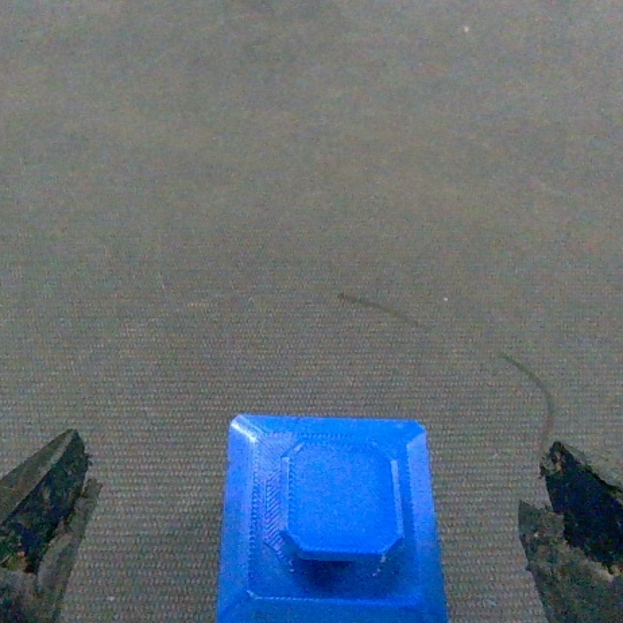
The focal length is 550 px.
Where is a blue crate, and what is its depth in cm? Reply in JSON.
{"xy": [332, 552], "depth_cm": 9.6}
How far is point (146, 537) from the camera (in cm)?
18.0
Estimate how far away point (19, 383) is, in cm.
21.1
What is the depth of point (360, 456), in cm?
11.0
